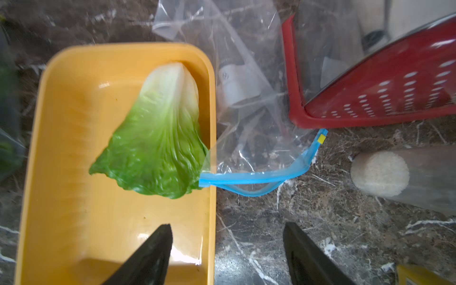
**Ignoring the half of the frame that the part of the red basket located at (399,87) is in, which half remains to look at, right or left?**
Left.

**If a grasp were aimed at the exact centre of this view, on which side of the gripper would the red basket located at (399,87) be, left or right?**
Right.

